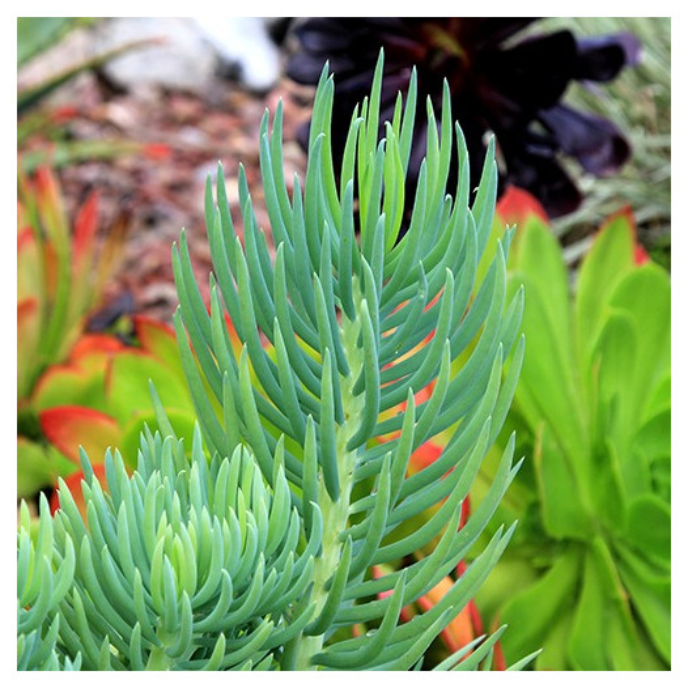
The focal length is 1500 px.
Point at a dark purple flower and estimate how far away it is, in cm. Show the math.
Location: (478, 90)
Opposite edges: (297, 38), (624, 137)
Apparent size = √((624 - 297)² + (137 - 38)²) = 342 px
Physical size ≈ 20.0 cm
Distance from the camera = focal length · physical size / apparent size = 1500 · 20.0 / 342 = 87.7 cm
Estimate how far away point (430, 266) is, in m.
0.606
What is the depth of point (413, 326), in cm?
60.1
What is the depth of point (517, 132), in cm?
87.7
